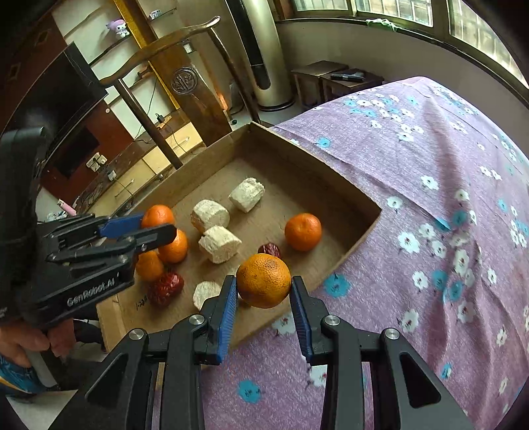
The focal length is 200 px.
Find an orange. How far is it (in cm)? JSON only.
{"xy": [263, 280], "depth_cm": 10.7}
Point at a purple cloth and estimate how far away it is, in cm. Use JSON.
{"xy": [430, 186], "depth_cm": 18.5}
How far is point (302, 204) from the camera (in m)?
0.208
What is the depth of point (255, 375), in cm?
14.7
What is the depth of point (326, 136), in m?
0.258
